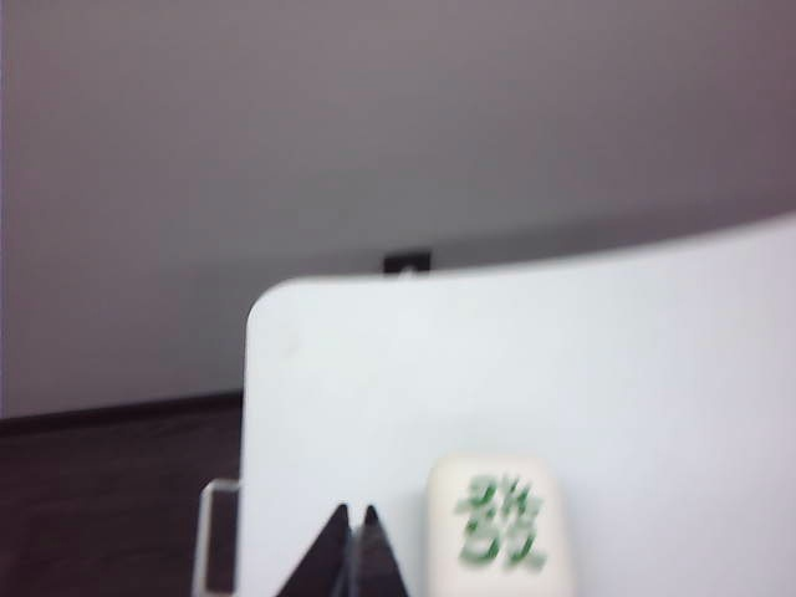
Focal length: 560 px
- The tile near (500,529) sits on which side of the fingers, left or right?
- Easy: right.
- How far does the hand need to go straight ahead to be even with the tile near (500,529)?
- About 16.3 centimetres along the axis.
